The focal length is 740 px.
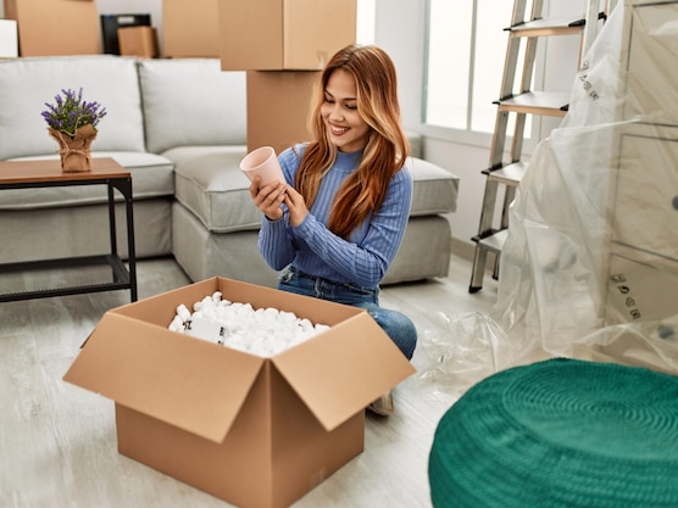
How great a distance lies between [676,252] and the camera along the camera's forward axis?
1.75m

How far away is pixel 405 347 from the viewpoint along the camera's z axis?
1.96 m

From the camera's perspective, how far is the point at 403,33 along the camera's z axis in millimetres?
3836

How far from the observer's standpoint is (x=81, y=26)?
4269mm

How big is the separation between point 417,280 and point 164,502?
1.73 m

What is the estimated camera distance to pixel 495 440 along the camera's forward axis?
110 centimetres

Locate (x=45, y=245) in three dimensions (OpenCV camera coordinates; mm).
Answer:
(-1186, -34, 2992)

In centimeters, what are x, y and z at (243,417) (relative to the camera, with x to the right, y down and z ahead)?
(-18, 30, 137)

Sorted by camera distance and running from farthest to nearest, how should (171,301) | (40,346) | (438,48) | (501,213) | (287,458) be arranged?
(438,48), (501,213), (40,346), (171,301), (287,458)

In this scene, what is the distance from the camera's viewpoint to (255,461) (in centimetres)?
137

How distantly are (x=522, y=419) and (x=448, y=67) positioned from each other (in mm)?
2653

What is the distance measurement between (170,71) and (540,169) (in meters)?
2.20

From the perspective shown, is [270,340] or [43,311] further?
[43,311]

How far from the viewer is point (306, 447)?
146cm

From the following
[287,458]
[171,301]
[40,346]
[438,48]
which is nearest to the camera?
[287,458]

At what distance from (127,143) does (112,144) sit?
0.22 feet

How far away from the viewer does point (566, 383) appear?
126 centimetres

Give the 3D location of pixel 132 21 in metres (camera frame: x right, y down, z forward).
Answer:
(-1.27, -1.43, 4.55)

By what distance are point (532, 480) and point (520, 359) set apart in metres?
1.02

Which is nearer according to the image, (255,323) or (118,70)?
(255,323)

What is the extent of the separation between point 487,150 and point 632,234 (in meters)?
1.42

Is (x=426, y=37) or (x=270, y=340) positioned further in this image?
(x=426, y=37)

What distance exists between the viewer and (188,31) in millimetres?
4172
